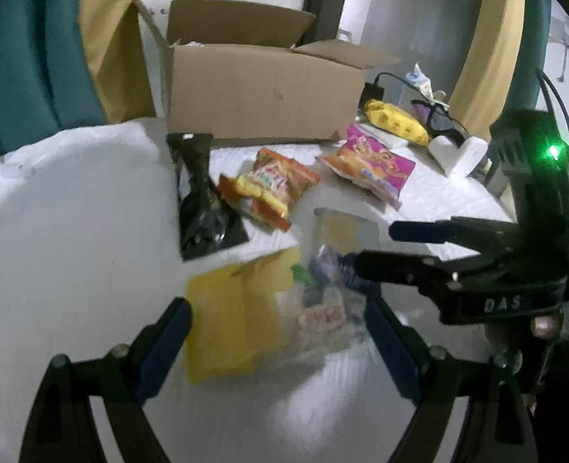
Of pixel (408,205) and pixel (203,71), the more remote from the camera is pixel (408,205).
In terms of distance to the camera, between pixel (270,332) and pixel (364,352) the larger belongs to pixel (364,352).
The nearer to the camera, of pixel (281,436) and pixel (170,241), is pixel (281,436).
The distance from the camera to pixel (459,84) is 521 millimetres.
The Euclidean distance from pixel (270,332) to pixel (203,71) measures 239 millimetres.
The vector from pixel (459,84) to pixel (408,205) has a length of 638 millimetres.
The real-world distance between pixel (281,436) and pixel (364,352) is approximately 77 millimetres.
